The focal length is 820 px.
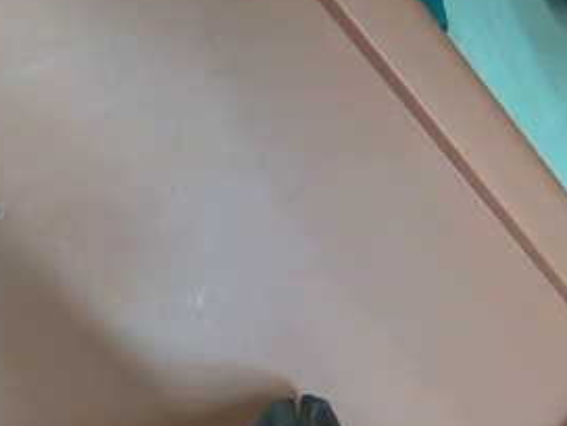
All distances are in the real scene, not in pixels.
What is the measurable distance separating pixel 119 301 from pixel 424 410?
63 mm

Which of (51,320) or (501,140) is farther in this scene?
(501,140)

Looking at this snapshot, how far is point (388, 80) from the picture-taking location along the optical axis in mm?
154

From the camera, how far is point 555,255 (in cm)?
16.3

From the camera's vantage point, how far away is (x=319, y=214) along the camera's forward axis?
0.15 metres

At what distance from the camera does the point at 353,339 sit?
154 mm

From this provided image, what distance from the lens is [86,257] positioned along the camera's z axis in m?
0.14

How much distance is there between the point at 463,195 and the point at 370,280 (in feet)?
0.08

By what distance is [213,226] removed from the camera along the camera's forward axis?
0.479 feet

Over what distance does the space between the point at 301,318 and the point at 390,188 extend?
30 mm

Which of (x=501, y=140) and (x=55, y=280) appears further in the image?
(x=501, y=140)

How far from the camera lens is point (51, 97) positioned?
0.14m

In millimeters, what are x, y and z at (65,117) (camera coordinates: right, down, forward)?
(-36, -15, 139)

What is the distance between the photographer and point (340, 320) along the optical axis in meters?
0.15

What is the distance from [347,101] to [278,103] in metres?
0.01

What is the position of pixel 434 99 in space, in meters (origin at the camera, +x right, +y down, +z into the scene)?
(0.028, -0.021, 0.155)

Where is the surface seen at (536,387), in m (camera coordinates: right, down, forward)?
(0.052, 0.036, 0.165)

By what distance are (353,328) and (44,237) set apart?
58 millimetres

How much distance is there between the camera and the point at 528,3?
1.097 feet

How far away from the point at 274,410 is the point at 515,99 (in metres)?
0.23
